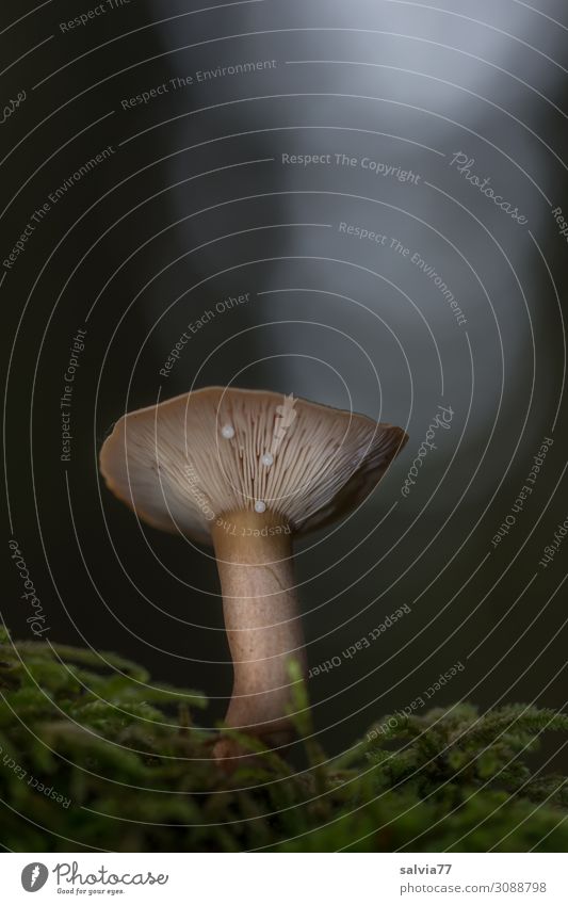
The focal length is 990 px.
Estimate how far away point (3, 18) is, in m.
0.211
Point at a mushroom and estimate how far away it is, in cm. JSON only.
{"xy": [250, 515], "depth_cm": 17.3}
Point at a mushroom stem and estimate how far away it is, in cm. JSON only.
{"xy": [259, 623], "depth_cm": 16.6}
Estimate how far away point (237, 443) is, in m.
0.169
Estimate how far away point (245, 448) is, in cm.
17.0
